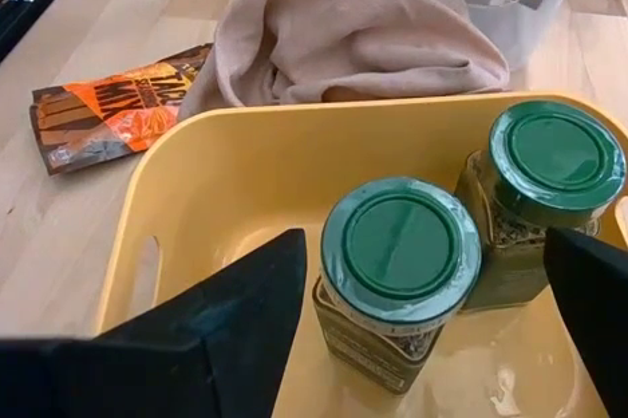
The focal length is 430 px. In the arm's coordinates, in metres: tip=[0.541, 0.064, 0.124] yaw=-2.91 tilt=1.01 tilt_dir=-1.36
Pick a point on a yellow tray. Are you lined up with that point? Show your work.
Yellow tray: at (243, 137)
Spot straight below the gripper: (418, 267)
Error right in the image ≈ -0.069 m
Error up in the image ≈ 0.077 m
Image right, in the arm's axes = (cos(yaw), sin(yaw)) = (cos(-2.91), sin(-2.91)) = (-0.973, -0.230)
Image up, in the arm's axes = (-sin(yaw), cos(yaw)) = (0.230, -0.973)
Move = error right · image right + error up · image up = -0.069 · (-0.973, -0.230) + 0.077 · (0.230, -0.973) = (0.085, -0.059) m
Goal = tip + move = (0.541, 0.064) + (0.085, -0.059) = (0.626, 0.005) m
Distance to move = √(0.085² + (-0.059)²) = 0.103 m
Lined up (within 0.02 m)? 0.103 ≥ 0.02, so no
